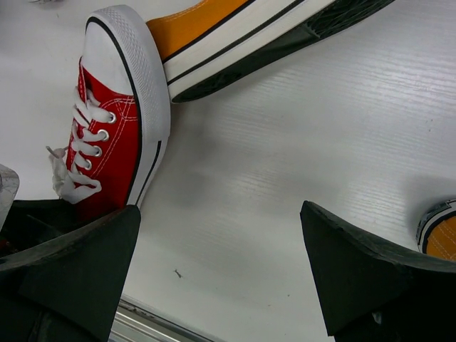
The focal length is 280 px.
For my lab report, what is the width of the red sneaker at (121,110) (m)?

0.074

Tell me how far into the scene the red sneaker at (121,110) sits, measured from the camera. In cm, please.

20.9

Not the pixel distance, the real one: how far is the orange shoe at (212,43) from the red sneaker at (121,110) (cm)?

8.3

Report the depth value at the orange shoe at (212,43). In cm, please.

18.6

